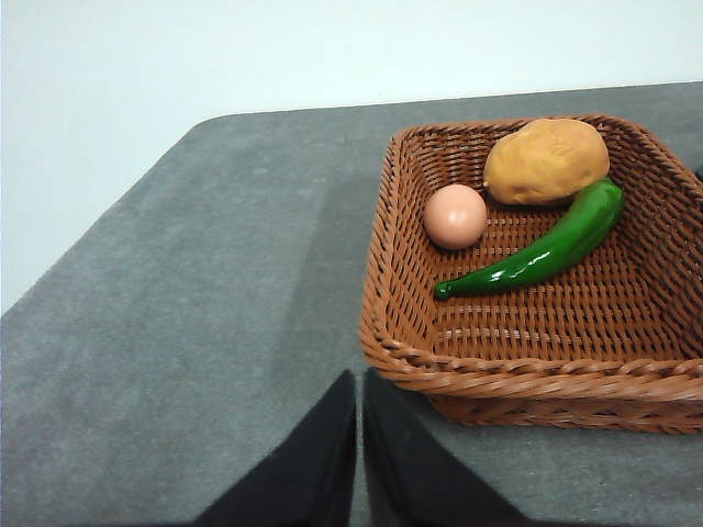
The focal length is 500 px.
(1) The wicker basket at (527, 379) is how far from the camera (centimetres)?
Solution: The camera is 19.0 cm from the wicker basket at (527, 379).
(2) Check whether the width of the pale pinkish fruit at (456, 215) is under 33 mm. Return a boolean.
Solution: false
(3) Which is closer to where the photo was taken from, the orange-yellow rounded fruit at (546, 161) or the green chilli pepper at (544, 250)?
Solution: It looks like the green chilli pepper is nearer.
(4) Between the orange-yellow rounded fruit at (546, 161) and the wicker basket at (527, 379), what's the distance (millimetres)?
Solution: I get 211 mm.
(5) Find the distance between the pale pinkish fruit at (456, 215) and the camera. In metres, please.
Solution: The depth is 0.332 m.
